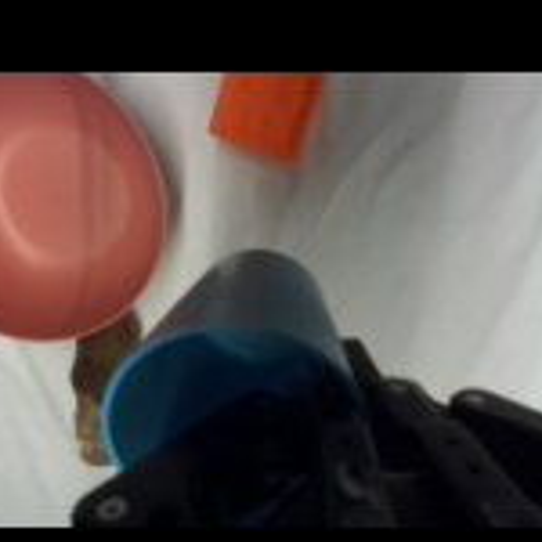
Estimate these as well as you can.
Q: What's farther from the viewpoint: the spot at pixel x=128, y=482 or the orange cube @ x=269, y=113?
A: orange cube @ x=269, y=113
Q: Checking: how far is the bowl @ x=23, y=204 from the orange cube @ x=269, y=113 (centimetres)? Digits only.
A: 19.6
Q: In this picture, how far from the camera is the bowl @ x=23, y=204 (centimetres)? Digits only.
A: 32.3
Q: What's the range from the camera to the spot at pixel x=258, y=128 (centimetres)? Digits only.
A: 26.3
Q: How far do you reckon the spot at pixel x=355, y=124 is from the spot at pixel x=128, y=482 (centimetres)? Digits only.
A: 28.1
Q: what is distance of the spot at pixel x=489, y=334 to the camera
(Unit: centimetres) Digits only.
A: 34.6
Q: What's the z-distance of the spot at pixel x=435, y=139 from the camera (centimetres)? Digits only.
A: 31.2
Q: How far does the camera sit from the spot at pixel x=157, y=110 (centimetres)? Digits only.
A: 30.9
